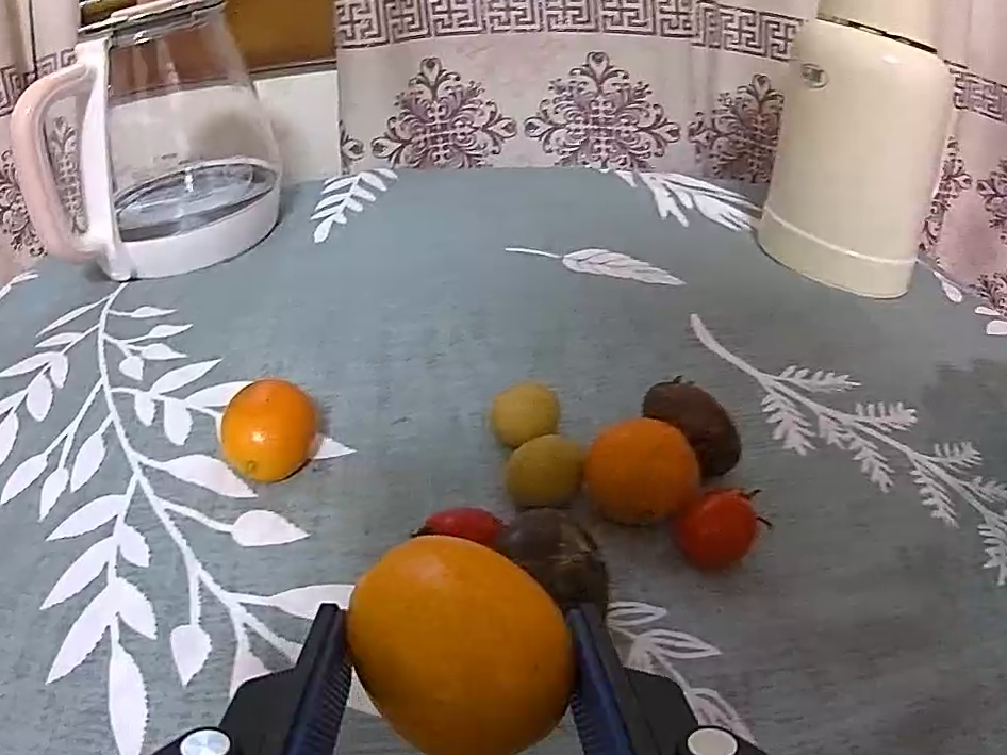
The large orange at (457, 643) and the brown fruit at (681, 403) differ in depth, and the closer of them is the large orange.
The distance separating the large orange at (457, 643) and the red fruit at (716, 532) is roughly 13 centimeters.
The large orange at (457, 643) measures 4 centimeters across.
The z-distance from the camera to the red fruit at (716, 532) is 20 centimeters.
